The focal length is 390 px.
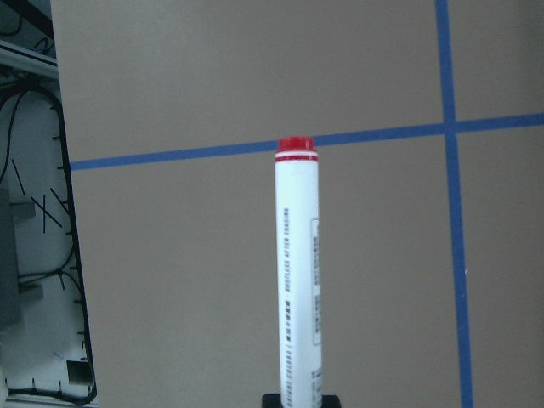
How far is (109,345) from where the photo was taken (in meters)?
0.451

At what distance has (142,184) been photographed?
42.2 centimetres

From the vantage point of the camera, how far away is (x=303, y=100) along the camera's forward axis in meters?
0.370

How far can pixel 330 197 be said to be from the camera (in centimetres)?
37.2

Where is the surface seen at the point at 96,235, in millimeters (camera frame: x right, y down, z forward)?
(-197, 34, 443)

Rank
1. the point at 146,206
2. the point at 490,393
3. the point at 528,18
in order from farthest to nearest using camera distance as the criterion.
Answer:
the point at 146,206, the point at 490,393, the point at 528,18

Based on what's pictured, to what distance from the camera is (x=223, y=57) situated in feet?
1.268

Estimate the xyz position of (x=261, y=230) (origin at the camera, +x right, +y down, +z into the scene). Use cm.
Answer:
(-1.1, 2.5, 39.2)

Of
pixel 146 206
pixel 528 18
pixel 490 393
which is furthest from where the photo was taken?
pixel 146 206

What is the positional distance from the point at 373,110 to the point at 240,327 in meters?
0.250

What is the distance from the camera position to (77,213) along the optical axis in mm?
443

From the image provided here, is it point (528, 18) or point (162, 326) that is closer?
point (528, 18)

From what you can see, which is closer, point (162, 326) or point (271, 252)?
point (271, 252)

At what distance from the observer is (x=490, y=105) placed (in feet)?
1.084

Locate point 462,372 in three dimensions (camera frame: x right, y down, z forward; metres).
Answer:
(0.172, 0.150, 0.354)

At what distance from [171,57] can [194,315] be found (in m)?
0.269

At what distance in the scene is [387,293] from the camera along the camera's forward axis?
14.40 inches

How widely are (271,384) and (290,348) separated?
0.312m

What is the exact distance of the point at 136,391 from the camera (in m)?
0.447

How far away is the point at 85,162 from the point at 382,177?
1.042ft

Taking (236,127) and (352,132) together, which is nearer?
(352,132)

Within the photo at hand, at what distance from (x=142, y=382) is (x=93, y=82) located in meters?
0.336

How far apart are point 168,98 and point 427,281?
0.309 metres
